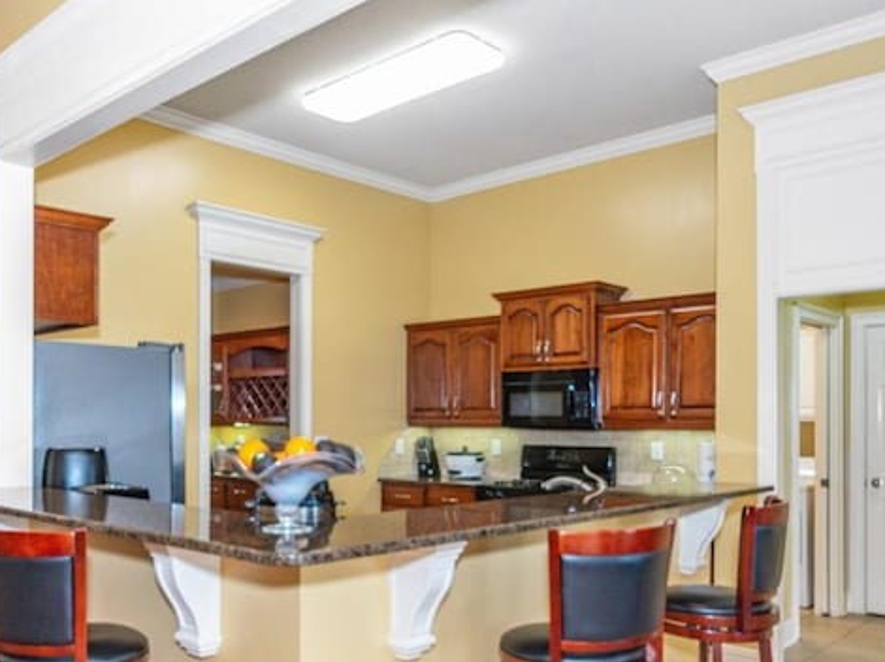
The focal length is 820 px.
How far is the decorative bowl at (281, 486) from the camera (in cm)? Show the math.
Edge pixels: (219, 455), (361, 455)
True span ≈ 31.9 cm
Span in pixels = 361 - 219 = 142 px
Depth = focal length * true span / span in pixels = 820 * 31.9 / 142 = 184.2 cm
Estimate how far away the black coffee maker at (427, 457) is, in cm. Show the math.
Edge pixels: (423, 435), (429, 480)
True span ≈ 34.3 cm
Span in pixels = sqrt((429 - 423)^2 + (480 - 435)^2) = 45 px
Depth = focal length * true span / span in pixels = 820 * 34.3 / 45 = 625.0 cm
